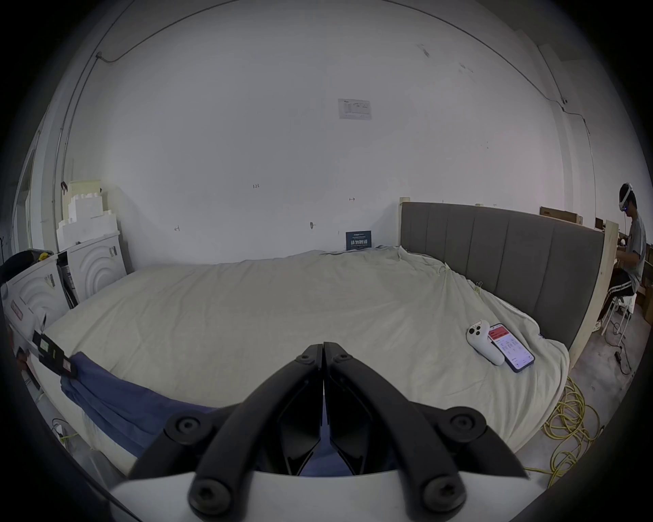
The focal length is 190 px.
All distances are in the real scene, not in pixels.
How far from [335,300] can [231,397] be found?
415 mm

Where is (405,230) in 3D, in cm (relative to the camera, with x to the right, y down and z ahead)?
(47.7, -19.1, 110.8)

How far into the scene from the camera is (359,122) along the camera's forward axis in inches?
41.33

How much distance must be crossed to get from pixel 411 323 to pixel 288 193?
100.6 centimetres

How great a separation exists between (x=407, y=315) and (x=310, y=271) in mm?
494

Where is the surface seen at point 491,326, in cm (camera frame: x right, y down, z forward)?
(44.6, 17.6, 38.0)

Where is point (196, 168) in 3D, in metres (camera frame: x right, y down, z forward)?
(-0.870, -0.620, 0.998)

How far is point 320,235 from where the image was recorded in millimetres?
1237

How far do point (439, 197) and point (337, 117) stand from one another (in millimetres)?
936

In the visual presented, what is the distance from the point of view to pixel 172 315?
50.8 cm

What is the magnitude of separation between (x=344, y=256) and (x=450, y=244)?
22.19 inches

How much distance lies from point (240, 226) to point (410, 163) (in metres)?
1.23

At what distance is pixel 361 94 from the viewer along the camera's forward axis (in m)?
0.98

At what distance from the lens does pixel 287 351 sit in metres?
0.40

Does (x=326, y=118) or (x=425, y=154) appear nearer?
(x=326, y=118)

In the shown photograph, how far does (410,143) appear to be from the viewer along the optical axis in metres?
1.12

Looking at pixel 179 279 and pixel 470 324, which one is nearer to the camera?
pixel 470 324

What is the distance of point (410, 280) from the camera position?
67.9 centimetres

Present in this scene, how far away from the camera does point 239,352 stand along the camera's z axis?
1.291 feet

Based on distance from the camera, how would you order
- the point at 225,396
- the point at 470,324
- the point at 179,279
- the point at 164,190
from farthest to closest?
the point at 164,190 → the point at 179,279 → the point at 470,324 → the point at 225,396

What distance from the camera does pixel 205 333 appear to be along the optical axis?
0.45 meters

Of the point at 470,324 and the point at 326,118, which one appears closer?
the point at 470,324

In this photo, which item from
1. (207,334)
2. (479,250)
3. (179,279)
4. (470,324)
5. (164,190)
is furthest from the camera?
(164,190)
